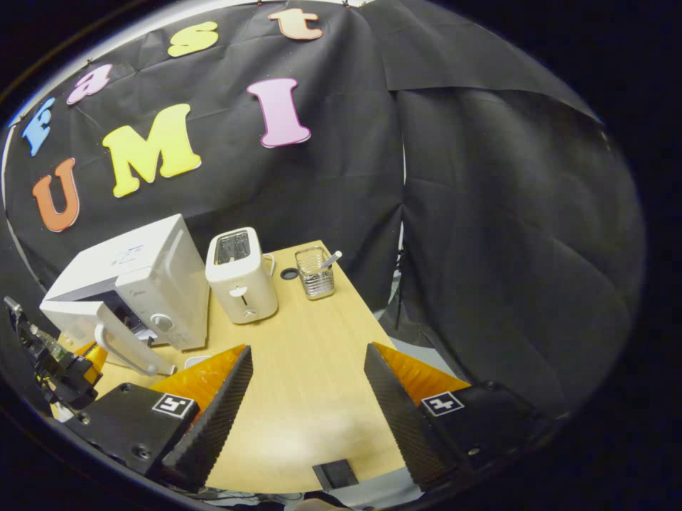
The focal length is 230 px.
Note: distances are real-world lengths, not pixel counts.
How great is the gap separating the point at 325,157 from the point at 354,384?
770 mm

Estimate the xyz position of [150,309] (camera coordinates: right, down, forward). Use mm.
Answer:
(-334, 110, 285)

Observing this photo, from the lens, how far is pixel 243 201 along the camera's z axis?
0.712 metres

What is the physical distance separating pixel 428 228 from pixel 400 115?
52.2cm

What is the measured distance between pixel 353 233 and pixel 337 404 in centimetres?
74.3

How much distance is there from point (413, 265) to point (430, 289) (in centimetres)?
15.9

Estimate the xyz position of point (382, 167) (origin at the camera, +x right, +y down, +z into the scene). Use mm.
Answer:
(175, -390, 820)

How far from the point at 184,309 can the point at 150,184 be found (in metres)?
0.565

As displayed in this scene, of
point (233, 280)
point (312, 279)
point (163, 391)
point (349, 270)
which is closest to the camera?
point (163, 391)

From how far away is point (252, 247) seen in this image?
1.565 ft

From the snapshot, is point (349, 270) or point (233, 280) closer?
point (233, 280)

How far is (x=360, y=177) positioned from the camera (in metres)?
0.817

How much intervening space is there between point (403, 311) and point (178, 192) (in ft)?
4.360

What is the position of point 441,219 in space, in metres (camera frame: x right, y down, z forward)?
(0.381, -0.151, 0.782)

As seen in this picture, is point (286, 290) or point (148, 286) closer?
point (148, 286)

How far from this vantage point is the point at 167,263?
0.336 m

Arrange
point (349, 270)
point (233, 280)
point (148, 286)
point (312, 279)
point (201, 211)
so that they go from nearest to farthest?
point (148, 286), point (233, 280), point (312, 279), point (201, 211), point (349, 270)

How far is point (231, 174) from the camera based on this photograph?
25.59 inches

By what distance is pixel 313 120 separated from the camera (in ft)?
2.136

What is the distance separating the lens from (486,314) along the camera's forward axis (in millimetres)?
692

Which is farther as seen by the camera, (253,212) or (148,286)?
(253,212)

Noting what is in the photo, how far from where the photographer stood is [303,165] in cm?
72.9

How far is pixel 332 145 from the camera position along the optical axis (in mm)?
726
